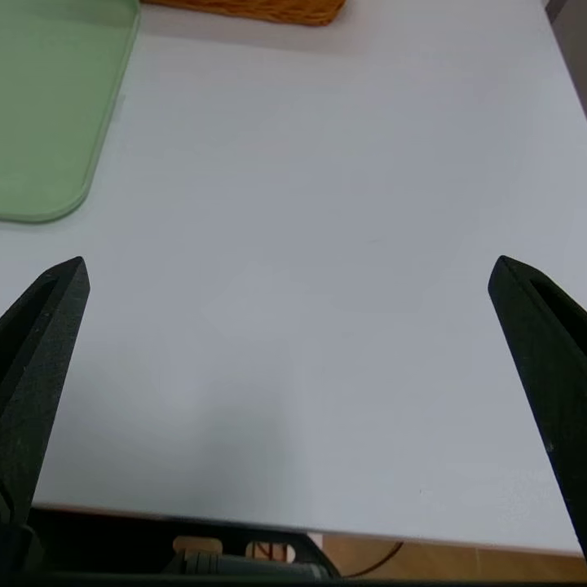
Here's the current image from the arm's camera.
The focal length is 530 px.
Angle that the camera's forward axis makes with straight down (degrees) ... 33°
